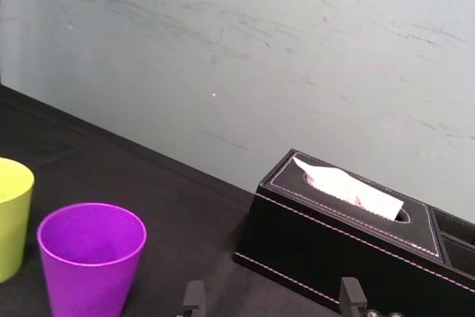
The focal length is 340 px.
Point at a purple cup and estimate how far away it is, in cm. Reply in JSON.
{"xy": [92, 242], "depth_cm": 24.9}
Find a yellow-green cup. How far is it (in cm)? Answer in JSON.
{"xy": [5, 181], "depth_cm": 25.7}
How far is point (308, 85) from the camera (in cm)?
65.7
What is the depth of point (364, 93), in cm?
62.8
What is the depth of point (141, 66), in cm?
77.0
